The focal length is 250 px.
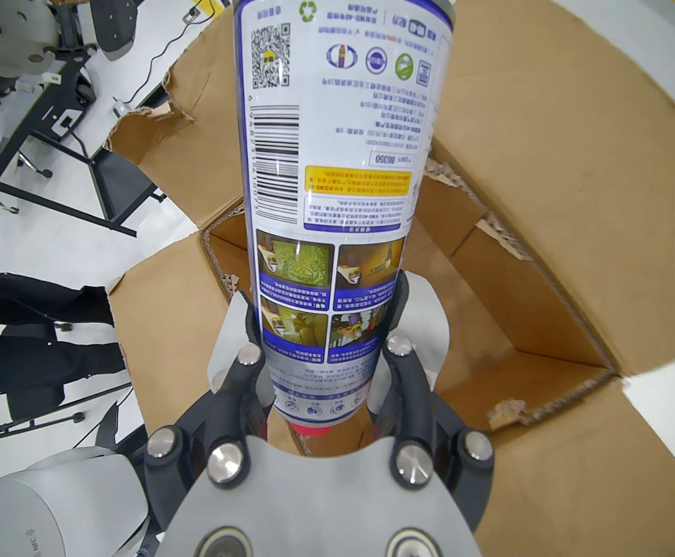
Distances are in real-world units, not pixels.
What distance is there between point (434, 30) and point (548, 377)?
26.6 cm

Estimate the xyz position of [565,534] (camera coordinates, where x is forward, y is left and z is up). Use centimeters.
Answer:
(14.2, -14.6, -16.7)

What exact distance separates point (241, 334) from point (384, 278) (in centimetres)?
5.4

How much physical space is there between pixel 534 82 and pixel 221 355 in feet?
0.865

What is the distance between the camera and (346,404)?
10.5 cm

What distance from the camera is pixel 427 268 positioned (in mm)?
359

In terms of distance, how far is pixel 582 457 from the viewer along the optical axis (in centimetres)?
15.4

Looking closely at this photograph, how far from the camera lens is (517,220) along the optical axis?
0.612 feet

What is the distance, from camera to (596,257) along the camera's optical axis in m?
0.162

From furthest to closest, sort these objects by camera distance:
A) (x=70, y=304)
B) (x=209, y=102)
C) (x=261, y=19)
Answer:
(x=70, y=304) > (x=209, y=102) > (x=261, y=19)

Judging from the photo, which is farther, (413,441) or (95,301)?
(95,301)

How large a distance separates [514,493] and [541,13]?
34.4 centimetres

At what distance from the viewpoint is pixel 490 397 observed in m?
0.245

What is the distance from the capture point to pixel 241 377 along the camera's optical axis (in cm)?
7.5

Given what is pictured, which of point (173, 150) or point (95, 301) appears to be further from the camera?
point (95, 301)

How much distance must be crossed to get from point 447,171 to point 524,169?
2.18 inches

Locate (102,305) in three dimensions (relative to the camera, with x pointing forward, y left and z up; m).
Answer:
(0.844, 0.809, -0.114)

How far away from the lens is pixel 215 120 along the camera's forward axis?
23.2cm

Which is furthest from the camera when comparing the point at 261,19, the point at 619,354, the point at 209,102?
the point at 209,102

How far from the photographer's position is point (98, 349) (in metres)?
0.868

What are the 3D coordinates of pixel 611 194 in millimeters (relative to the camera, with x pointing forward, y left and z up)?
(155, -179, 51)

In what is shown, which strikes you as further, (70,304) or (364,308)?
(70,304)
